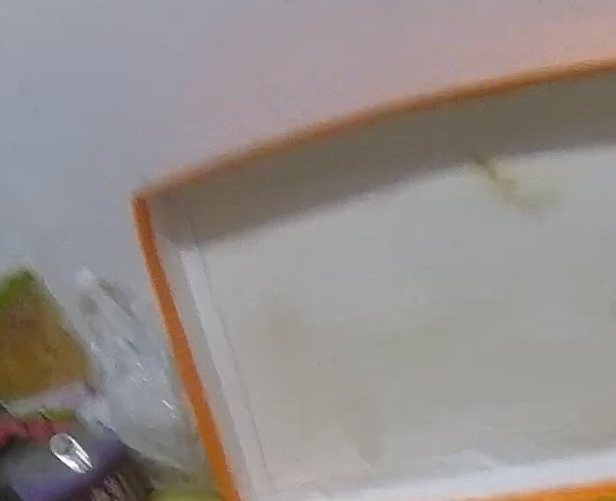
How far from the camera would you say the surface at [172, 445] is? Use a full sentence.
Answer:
The surface at [172, 445] lies at roughly 0.519 m from the camera.
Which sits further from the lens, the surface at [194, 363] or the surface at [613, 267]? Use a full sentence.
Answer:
Seen from the camera, of the surface at [613, 267] and the surface at [194, 363] the further one is the surface at [194, 363].
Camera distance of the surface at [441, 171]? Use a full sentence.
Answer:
The range from the camera to the surface at [441, 171] is 0.440 m.
